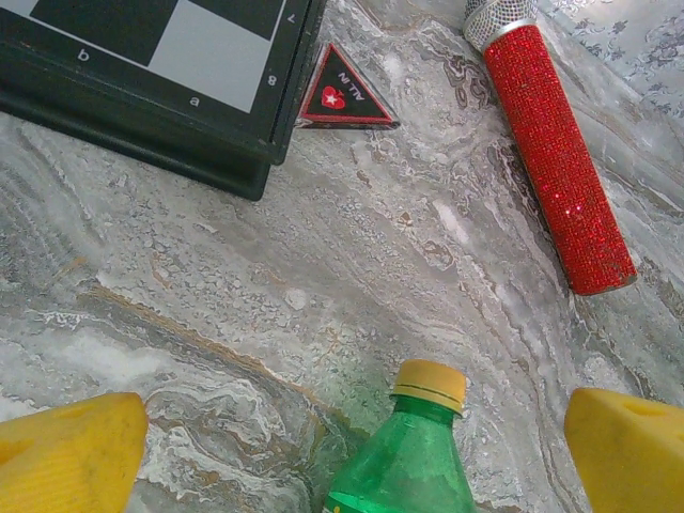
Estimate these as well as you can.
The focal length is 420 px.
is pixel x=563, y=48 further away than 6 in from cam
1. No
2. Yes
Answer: 2
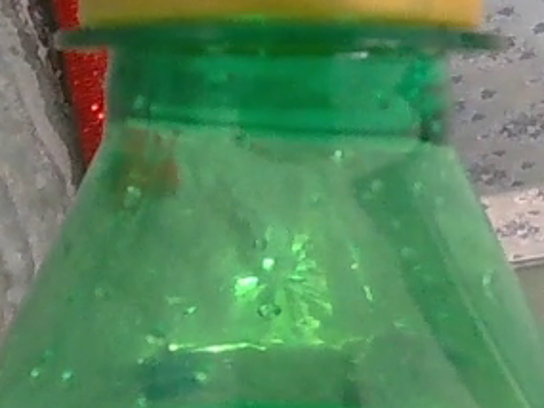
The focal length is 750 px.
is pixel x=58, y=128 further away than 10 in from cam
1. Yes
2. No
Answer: 1
